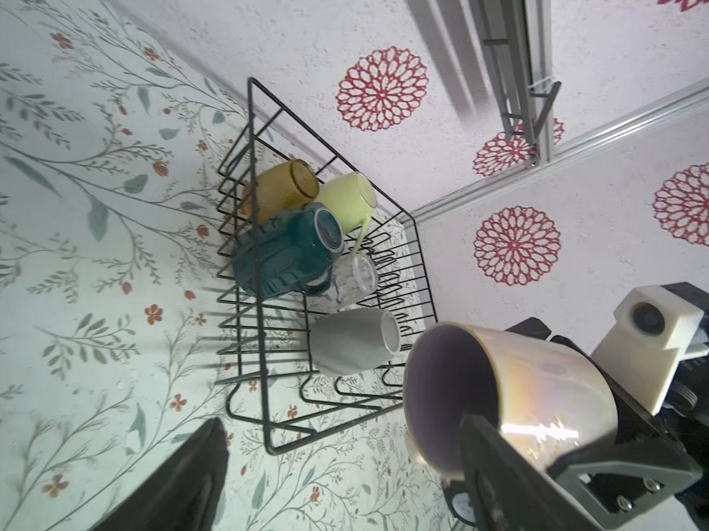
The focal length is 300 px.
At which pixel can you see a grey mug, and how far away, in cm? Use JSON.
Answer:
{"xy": [352, 340], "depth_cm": 36.2}

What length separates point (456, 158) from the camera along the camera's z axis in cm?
73.8

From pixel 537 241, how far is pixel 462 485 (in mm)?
569

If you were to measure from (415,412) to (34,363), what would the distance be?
9.97 inches

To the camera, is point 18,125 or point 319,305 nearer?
point 18,125

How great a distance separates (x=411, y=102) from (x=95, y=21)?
46.0cm

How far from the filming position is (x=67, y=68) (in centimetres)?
26.8

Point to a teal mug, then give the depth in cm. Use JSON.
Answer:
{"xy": [283, 257], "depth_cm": 29.2}

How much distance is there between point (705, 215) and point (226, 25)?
0.933m

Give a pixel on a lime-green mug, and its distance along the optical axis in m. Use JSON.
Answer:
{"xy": [348, 201], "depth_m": 0.418}

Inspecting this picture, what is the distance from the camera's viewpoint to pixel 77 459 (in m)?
0.206

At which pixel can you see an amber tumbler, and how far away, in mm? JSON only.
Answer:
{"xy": [278, 188], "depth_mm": 343}

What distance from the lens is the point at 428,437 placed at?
0.522 feet

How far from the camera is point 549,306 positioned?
2.456 feet

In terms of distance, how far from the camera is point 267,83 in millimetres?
479

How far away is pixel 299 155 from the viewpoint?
1.751 feet

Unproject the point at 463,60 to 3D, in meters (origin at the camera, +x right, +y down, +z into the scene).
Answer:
(0.184, -0.324, 0.504)

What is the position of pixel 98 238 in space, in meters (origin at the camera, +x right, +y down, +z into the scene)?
(-0.217, -0.022, 0.252)

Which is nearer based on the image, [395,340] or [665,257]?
[395,340]

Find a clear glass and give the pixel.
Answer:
(357,275)

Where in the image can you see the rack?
(260,284)

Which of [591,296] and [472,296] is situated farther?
[472,296]

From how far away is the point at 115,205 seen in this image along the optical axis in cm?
26.9
